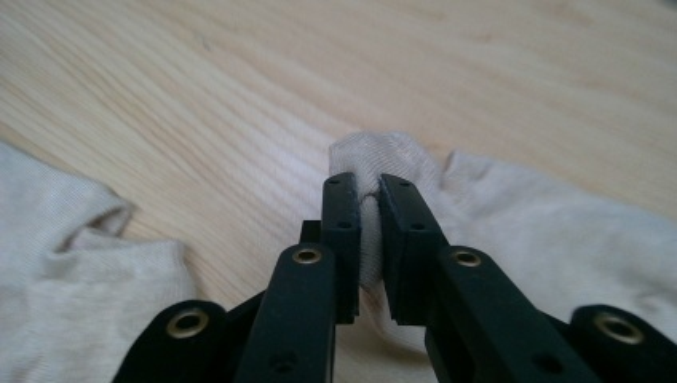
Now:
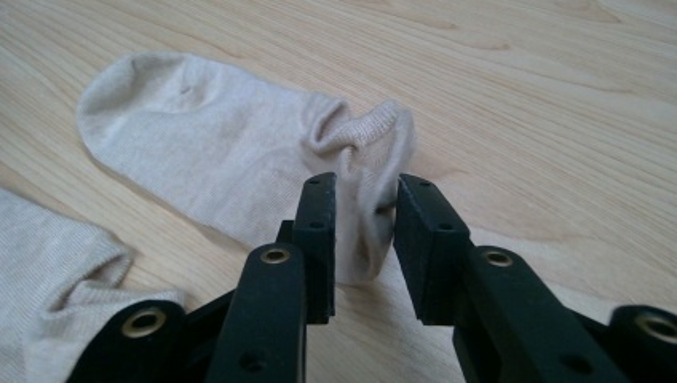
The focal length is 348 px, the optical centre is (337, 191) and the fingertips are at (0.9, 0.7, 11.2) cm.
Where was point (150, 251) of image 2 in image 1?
[148, 206]
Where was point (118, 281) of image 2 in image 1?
[118, 232]
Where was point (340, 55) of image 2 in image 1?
[335, 35]
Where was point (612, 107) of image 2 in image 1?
[579, 98]
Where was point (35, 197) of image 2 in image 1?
[31, 150]
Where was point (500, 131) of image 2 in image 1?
[479, 113]
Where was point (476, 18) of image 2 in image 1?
[463, 9]
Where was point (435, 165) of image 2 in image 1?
[421, 139]
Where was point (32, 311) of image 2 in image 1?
[33, 256]
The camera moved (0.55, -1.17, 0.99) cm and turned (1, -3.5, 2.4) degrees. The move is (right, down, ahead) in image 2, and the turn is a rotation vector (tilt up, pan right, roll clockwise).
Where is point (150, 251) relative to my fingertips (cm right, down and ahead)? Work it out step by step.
Same point in image 1: (148, 206)
Lens distortion: small
Without the rotation = (148, 206) rotated by (-1, 3.5, -2.4) degrees = (175, 219)
Parallax in y = 219 − 251 = -32 px
Pixels from centre = 219 − 191 = 28 px
Depth = (focal length × move down − pixels from centre × move ahead) / parallax = (348 × (-1.17) − 28 × 0.99) / (-32) = (-407.16 − 27.72) / (-32) = -434.88 / (-32) = 13.6 cm
Right of the camera = (x − centre x) × depth / focal length = (150 − 337) × 13.6 / 348 = -7.3 cm
Down from the camera = (y − centre y) × depth / focal length = (251 − 191) × 13.6 / 348 = 2.3 cm
Offset = (right, down, depth) − fingertips = (-7.3, 2.3, 13.6) − (0.9, 0.7, 11.2) = (-8.2, 1.6, 2.4) cm
Between the fingers? no
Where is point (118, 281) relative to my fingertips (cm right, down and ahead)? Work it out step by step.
Same point in image 1: (118, 232)
Lens distortion: small
Without the rotation = (118, 232) rotated by (-1, 3.5, -2.4) degrees = (148, 245)
Parallax in y = 245 − 281 = -36 px
Pixels from centre = 245 − 191 = 54 px
Depth = (focal length × move down − pixels from centre × move ahead) / parallax = (348 × (-1.17) − 54 × 0.99) / (-36) = (-407.16 − 53.46) / (-36) = -460.62 / (-36) = 12.8 cm
Right of the camera = (x − centre x) × depth / focal length = (118 − 337) × 12.8 / 348 = -8.1 cm
Down from the camera = (y − centre y) × depth / focal length = (281 − 191) × 12.8 / 348 = 3.3 cm
Offset = (right, down, depth) − fingertips = (-8.1, 3.3, 12.8) − (0.9, 0.7, 11.2) = (-9.0, 2.6, 1.6) cm
Between the fingers? no
